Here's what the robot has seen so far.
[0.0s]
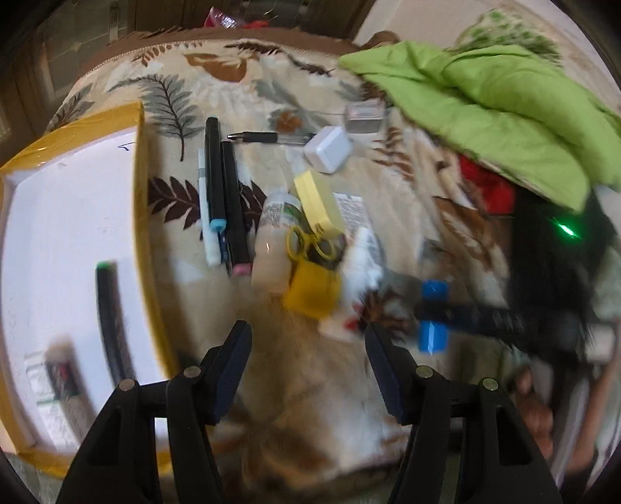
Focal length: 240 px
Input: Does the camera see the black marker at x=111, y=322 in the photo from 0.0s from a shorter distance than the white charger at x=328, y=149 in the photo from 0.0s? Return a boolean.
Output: true
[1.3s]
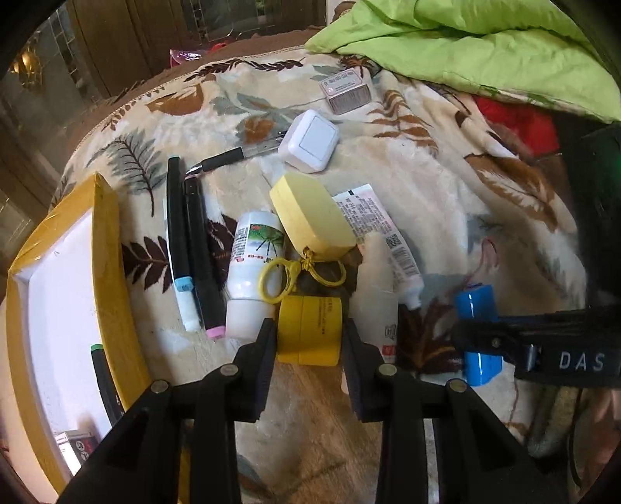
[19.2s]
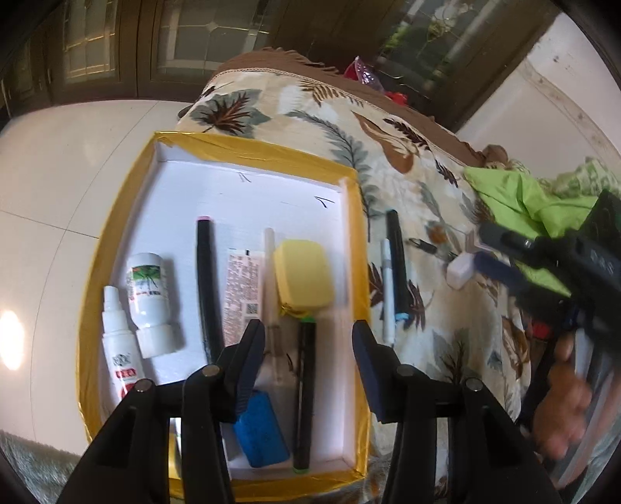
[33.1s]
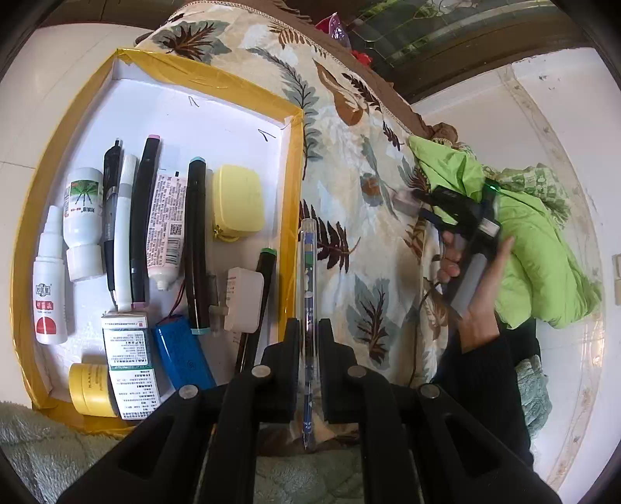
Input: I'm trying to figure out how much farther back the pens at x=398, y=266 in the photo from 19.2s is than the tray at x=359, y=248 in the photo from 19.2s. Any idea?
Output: Estimated 3.8 centimeters.
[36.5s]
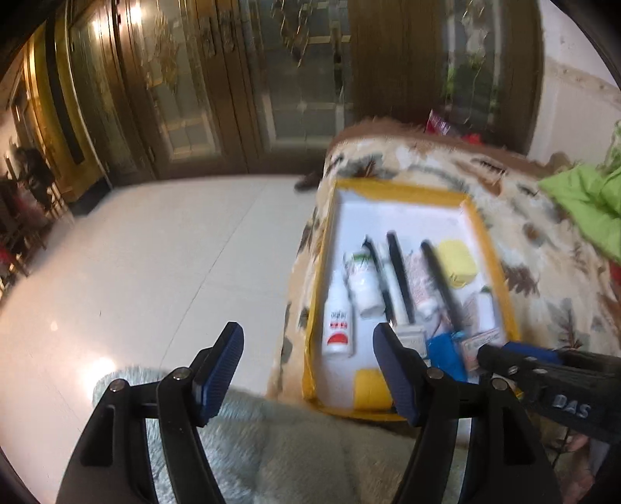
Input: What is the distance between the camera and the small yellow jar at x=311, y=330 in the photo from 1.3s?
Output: About 11.3 centimeters.
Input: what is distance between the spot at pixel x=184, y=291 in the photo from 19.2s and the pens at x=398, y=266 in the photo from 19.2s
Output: ~22.2 centimeters
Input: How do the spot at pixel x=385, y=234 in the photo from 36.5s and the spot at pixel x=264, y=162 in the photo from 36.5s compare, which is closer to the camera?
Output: Pretty sure it's the spot at pixel x=385, y=234 in the photo from 36.5s.
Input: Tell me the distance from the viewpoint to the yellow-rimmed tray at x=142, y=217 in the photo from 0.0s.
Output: I'd estimate 14.1 centimeters.
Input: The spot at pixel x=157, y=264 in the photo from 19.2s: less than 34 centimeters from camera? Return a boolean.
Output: true
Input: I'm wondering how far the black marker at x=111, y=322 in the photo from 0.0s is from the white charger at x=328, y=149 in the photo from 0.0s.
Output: It comes to 24.9 centimeters.
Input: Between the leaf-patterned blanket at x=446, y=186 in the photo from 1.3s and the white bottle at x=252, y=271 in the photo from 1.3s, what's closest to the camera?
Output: The nearer one is the white bottle.
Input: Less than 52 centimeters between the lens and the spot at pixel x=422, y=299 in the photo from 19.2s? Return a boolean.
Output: true
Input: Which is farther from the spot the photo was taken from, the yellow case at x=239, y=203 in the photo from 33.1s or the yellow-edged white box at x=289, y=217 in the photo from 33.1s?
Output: I think the yellow-edged white box.
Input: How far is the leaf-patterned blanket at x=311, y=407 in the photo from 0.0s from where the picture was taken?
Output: About 14.5 centimeters from the camera.
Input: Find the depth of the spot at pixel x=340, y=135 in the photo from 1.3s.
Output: Estimated at 20.9 centimeters.
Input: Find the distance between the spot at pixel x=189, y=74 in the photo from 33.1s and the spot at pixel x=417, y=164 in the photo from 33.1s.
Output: Around 52.2 centimeters, point to point.
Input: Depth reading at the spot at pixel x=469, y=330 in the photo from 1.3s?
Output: 11.0 centimeters.
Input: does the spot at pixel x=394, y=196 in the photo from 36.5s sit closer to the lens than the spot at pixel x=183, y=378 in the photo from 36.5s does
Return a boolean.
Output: false
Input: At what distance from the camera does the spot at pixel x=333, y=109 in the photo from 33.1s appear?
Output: The spot at pixel x=333, y=109 in the photo from 33.1s sits about 32.4 centimeters away.
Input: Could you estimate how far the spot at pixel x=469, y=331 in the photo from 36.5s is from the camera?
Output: Somewhere near 20.0 centimeters.
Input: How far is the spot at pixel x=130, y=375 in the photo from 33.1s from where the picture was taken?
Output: That's 11.0 centimeters.
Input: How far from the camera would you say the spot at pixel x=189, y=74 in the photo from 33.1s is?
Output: The depth is 15.8 centimeters.
